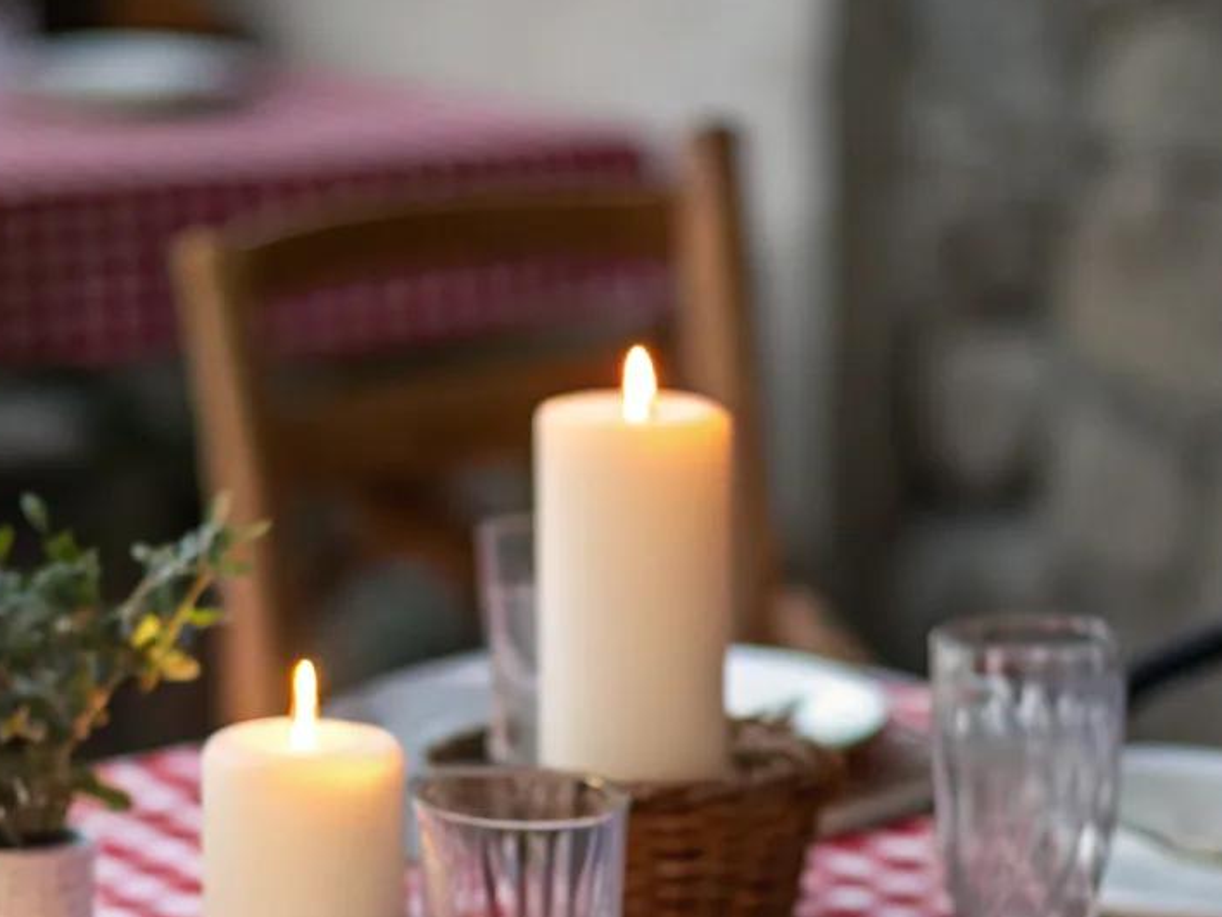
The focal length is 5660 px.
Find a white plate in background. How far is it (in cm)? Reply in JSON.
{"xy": [743, 693], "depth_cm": 280.4}
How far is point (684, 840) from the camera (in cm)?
243.2
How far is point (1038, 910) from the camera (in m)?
2.375
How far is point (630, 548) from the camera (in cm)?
243.6
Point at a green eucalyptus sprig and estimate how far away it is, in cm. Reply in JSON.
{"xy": [9, 662], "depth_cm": 235.3}
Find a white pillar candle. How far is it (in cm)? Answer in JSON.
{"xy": [632, 579], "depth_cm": 243.5}
